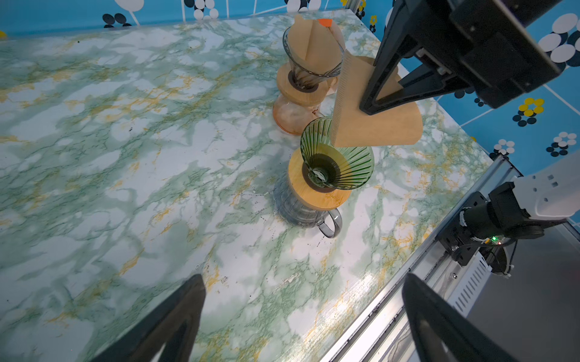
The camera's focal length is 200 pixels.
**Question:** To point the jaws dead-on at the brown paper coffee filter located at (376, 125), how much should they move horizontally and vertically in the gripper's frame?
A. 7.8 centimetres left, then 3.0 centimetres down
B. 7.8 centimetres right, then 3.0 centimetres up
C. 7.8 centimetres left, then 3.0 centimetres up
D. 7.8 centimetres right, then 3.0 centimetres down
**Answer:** B.

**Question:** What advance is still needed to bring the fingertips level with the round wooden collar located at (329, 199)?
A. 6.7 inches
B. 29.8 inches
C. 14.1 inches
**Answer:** A.

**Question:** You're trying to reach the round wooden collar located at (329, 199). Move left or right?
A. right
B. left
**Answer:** A.

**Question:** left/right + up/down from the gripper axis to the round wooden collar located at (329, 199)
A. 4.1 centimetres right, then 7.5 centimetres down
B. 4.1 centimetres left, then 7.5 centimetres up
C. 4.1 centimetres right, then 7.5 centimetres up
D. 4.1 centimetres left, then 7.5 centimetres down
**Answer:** A.

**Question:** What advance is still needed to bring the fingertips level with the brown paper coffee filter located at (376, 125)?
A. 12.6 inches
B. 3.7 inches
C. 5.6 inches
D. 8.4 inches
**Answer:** C.

